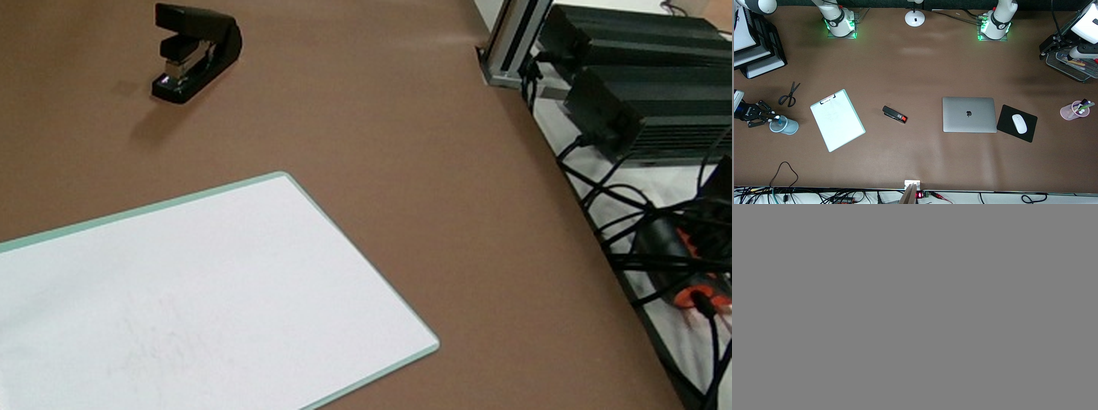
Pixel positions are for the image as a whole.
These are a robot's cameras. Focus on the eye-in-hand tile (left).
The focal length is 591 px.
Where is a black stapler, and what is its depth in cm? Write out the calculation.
Position in the image: (196, 52)
Opposite edges: (195, 94), (200, 9)
Span in the image = sqrt((200 - 195)**2 + (94 - 9)**2) = 85 px
True span ~ 8.3 cm
Distance from the camera = focal length * true span / span in the image = 591 * 8.3 / 85 = 57.7 cm
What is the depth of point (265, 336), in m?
0.406
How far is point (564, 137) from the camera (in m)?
0.679
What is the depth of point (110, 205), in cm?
47.7
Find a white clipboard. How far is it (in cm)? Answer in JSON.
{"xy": [162, 339], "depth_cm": 39.1}
